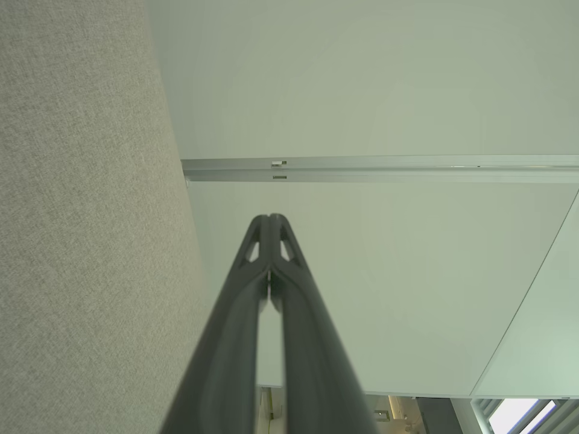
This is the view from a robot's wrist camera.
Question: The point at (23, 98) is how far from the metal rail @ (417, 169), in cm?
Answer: 69.6 cm

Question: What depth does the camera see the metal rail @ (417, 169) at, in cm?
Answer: 68.9 cm

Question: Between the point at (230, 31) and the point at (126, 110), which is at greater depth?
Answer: The point at (230, 31)

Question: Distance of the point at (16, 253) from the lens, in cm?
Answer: 14.5 cm

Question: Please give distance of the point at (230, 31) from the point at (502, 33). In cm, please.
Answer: 48.6 cm

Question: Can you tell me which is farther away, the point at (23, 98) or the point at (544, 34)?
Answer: The point at (544, 34)

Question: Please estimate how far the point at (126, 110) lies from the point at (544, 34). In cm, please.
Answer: 69.2 cm

